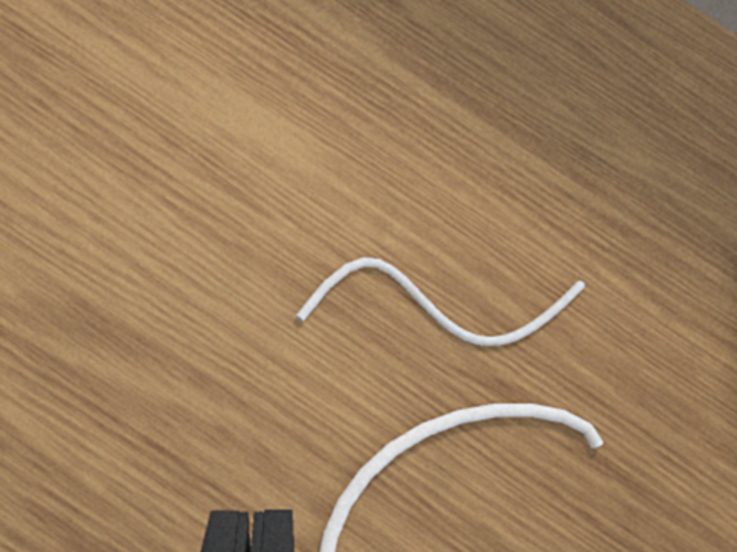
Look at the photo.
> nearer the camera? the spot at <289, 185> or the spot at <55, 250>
Going with the spot at <55, 250>.
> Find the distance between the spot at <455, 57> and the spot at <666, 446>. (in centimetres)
Looks like 28.3 cm.
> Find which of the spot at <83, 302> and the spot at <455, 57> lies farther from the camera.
The spot at <455, 57> is further away.
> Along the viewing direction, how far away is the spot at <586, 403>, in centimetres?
Roughly 37.4 cm.
